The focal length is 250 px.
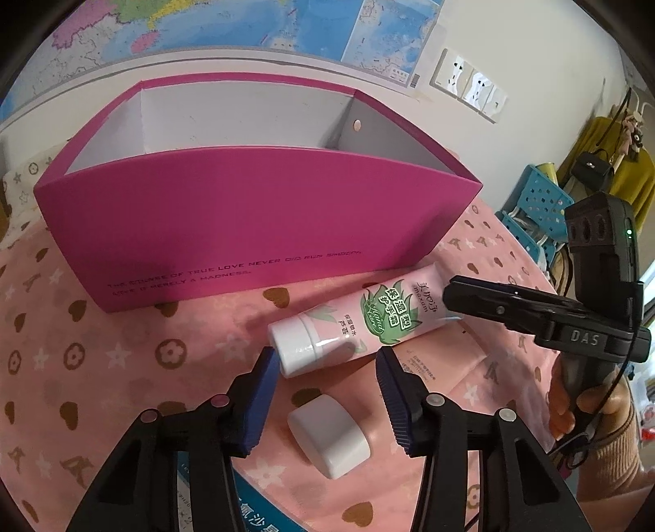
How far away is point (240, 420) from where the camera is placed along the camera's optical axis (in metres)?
0.069

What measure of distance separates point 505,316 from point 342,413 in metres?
0.105

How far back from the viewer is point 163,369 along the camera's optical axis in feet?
0.390

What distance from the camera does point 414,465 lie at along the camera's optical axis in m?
0.122

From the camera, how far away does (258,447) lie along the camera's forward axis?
0.364 feet

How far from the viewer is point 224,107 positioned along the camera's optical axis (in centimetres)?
23.1

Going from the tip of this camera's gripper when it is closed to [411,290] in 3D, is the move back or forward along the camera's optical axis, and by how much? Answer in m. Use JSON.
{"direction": "forward", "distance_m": 0.034}

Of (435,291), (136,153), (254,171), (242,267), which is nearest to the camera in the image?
(254,171)

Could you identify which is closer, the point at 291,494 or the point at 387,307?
the point at 291,494

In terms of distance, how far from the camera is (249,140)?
0.948 ft

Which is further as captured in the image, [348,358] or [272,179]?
[348,358]

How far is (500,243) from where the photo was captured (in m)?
0.347

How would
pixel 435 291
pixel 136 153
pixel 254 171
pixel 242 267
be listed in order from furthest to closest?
pixel 136 153, pixel 435 291, pixel 242 267, pixel 254 171

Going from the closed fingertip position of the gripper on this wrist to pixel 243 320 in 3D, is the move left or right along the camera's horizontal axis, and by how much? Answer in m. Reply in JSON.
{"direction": "left", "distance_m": 0.055}

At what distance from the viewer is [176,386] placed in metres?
0.116

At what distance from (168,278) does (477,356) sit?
22.9cm

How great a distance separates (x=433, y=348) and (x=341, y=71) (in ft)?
1.230

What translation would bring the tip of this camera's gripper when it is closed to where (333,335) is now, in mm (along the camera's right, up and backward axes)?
(3, 10, -1)

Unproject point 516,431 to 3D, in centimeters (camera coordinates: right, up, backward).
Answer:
(5.8, -4.4, -5.2)

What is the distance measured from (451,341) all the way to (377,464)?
10.5 cm

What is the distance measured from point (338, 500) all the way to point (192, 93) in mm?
392

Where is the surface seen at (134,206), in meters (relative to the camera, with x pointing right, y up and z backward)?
(-0.085, 0.036, -0.082)

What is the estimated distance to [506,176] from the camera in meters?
0.596

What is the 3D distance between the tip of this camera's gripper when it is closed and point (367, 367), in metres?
0.027

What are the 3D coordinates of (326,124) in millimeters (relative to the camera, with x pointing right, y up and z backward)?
(-3, 234, -306)

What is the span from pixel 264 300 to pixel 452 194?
0.156 metres
